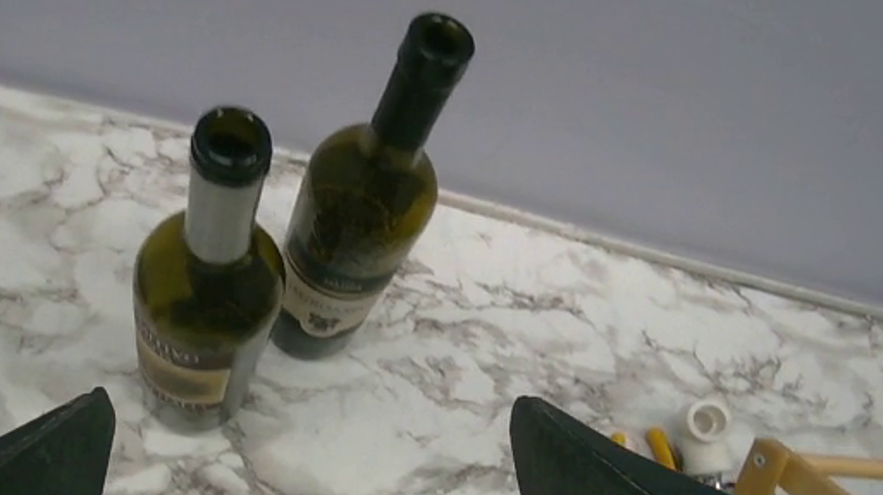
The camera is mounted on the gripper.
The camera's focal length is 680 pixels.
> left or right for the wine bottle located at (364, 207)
Right.
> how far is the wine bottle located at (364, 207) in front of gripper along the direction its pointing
Roughly 19.0 cm.
